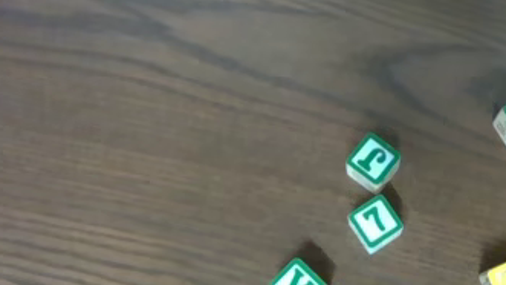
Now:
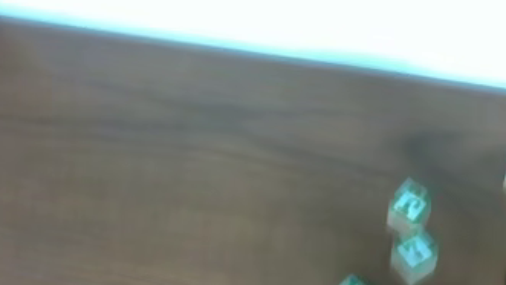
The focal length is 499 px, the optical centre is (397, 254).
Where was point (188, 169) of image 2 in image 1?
[96, 88]
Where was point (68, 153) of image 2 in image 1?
out of view
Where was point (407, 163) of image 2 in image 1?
[374, 86]
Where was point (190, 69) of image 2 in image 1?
out of view
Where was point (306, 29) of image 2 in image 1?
out of view
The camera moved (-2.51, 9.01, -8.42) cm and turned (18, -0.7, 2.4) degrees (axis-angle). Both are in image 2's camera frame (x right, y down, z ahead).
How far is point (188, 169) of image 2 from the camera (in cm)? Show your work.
In image 1: (96, 88)
Lens distortion: small
Without the rotation = (96, 88) rotated by (-18, 0.7, -2.4) degrees = (115, 263)
Shift in y = 263 - 169 = 94 px
Pixels from centre = 263 - 254 = 9 px
Depth = (focal length * move down - pixels from centre * move ahead) / shift = (499 * 9.01 - 9 * (-8.42)) / 94 = (4495.99 - (-75.78)) / 94 = 4571.77 / 94 = 48.6 cm
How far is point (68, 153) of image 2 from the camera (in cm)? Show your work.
In image 1: out of view, so can't triangulate
Depth ~ 49.5 cm
